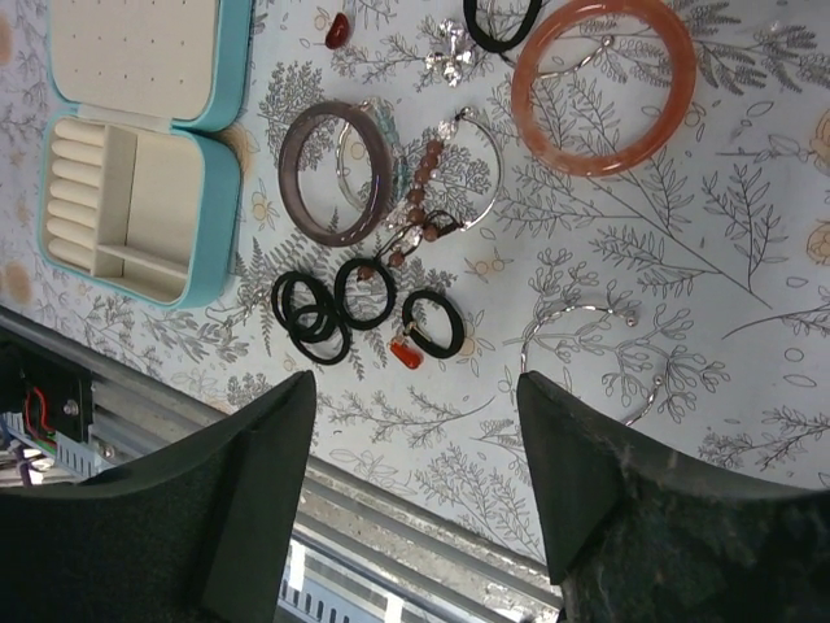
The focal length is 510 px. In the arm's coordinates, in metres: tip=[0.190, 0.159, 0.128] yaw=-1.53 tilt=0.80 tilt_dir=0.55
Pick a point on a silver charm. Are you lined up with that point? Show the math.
Silver charm: pixel (448, 61)
Where the gripper would land if lowered vertically: (529, 313)
Offset right in the image ≈ -0.044 m
Offset up in the image ≈ 0.123 m
Image right, in the arm's axes = (cos(yaw), sin(yaw)) = (cos(-1.53), sin(-1.53)) = (0.041, -0.999)
Image up, in the arm's axes = (-sin(yaw), cos(yaw)) = (0.999, 0.041)
Move = offset right · image right + offset up · image up = -0.044 · (0.041, -0.999) + 0.123 · (0.999, 0.041) = (0.121, 0.049) m
Goal = tip + move = (0.190, 0.159) + (0.121, 0.049) = (0.311, 0.208) m
Distance to move = √(0.121² + 0.049²) = 0.131 m
Lined up (within 0.02 m)? 0.131 ≥ 0.02, so no
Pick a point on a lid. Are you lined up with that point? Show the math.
Lid: pixel (131, 55)
Where the gripper would land if lowered vertically: (529, 313)
Offset right in the image ≈ -0.241 m
Offset up in the image ≈ 0.146 m
Image right, in the arm's axes = (cos(yaw), sin(yaw)) = (cos(-1.53), sin(-1.53)) = (0.041, -0.999)
Image up, in the arm's axes = (-sin(yaw), cos(yaw)) = (0.999, 0.041)
Move = offset right · image right + offset up · image up = -0.241 · (0.041, -0.999) + 0.146 · (0.999, 0.041) = (0.136, 0.247) m
Goal = tip + move = (0.190, 0.159) + (0.136, 0.247) = (0.326, 0.406) m
Distance to move = √(0.136² + 0.247²) = 0.282 m
Lined up (within 0.02 m)? 0.282 ≥ 0.02, so no
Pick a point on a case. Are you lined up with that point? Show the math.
Case: pixel (139, 195)
Where the gripper would land if lowered vertically: (529, 313)
Offset right in the image ≈ -0.270 m
Offset up in the image ≈ 0.064 m
Image right, in the arm's axes = (cos(yaw), sin(yaw)) = (cos(-1.53), sin(-1.53)) = (0.041, -0.999)
Image up, in the arm's axes = (-sin(yaw), cos(yaw)) = (0.999, 0.041)
Move = offset right · image right + offset up · image up = -0.270 · (0.041, -0.999) + 0.064 · (0.999, 0.041) = (0.053, 0.272) m
Goal = tip + move = (0.190, 0.159) + (0.053, 0.272) = (0.243, 0.431) m
Distance to move = √(0.053² + 0.272²) = 0.277 m
Lined up (within 0.02 m)? 0.277 ≥ 0.02, so no
